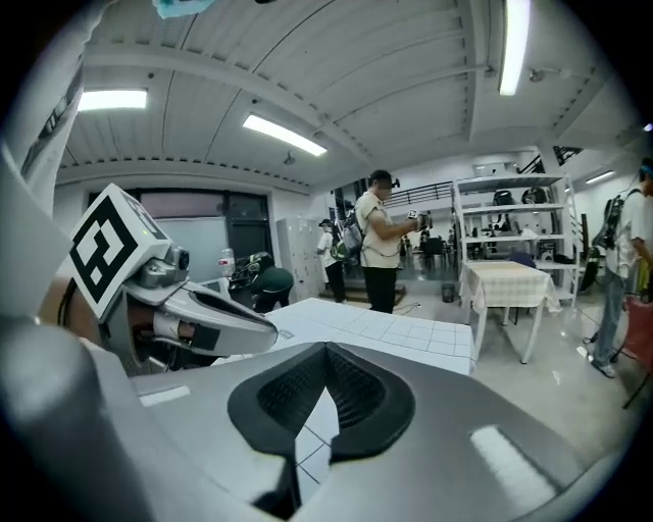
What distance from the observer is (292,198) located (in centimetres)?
368.6

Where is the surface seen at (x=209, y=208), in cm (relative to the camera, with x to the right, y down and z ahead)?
(-231.9, -113.5, 253.0)

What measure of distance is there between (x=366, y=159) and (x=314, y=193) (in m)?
1.78

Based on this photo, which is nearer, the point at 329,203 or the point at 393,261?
the point at 393,261

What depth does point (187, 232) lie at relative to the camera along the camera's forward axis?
2.24 metres

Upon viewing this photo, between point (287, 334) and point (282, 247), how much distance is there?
292.0cm

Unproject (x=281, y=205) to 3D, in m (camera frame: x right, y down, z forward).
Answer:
(-1.082, -1.426, 3.434)

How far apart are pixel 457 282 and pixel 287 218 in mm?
3460

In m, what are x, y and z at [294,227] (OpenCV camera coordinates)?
(-0.689, -0.802, 3.180)

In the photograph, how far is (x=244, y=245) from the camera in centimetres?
307.3

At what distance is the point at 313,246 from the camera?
3561mm

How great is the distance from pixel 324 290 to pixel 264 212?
93.90 inches

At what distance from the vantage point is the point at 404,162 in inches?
100.76

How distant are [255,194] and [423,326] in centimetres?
390.9

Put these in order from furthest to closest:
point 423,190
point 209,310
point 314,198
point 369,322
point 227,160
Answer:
point 423,190 → point 314,198 → point 227,160 → point 369,322 → point 209,310

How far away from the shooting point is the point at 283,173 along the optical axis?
10.117 ft

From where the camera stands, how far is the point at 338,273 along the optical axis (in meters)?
2.67

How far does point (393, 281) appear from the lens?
1.31 metres

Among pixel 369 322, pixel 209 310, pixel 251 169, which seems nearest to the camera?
pixel 209 310

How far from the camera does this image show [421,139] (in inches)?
82.73

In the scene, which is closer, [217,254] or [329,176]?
[217,254]

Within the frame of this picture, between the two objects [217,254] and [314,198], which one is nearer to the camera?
[217,254]

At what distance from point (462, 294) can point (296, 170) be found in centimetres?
372.0
